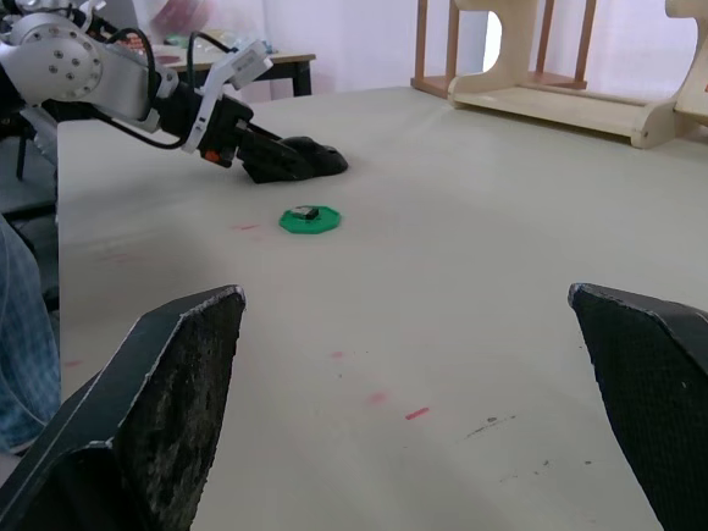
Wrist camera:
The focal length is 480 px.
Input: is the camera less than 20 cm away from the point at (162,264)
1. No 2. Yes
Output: 1
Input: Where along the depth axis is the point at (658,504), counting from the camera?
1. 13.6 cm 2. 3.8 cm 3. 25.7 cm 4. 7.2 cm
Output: 4
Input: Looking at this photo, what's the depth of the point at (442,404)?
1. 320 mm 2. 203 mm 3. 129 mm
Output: 2
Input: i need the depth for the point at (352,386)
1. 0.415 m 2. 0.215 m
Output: 2
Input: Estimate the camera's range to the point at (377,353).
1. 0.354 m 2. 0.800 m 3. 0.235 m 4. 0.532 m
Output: 3
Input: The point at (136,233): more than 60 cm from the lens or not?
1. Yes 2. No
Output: 2
